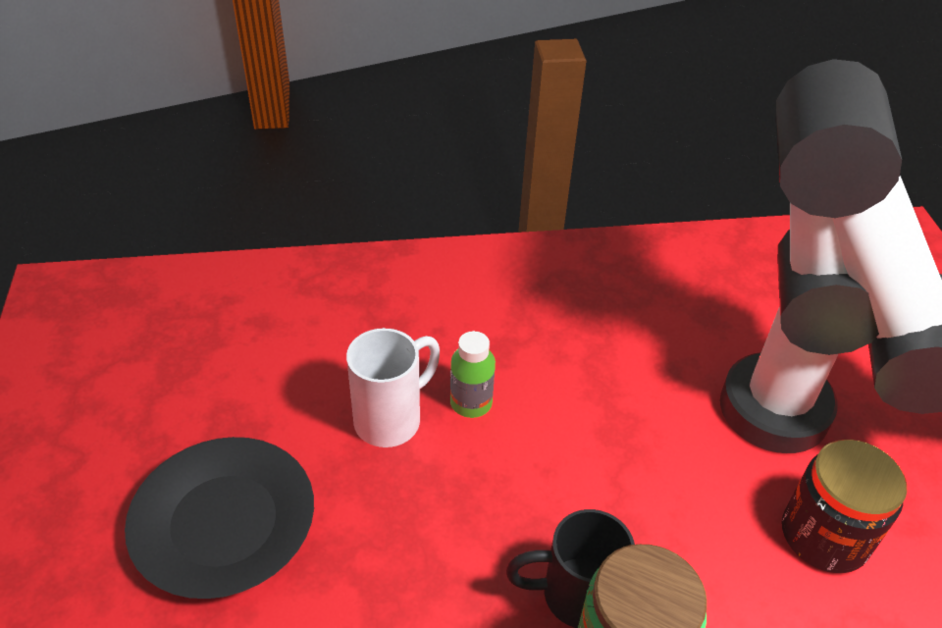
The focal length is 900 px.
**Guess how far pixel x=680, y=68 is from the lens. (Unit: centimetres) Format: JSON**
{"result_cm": 319.4}

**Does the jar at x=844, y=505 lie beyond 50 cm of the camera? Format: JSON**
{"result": true}

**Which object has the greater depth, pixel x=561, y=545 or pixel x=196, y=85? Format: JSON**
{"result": "pixel x=196, y=85"}

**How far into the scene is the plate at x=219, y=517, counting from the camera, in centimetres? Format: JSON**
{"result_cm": 84.2}

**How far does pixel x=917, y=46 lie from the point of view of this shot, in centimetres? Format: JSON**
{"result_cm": 334.9}

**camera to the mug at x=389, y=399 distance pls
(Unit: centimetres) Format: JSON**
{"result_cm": 85.4}

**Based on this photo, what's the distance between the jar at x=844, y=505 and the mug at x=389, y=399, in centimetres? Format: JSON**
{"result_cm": 41.2}

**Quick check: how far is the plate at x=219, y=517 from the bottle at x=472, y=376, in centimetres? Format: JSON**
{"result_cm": 27.4}

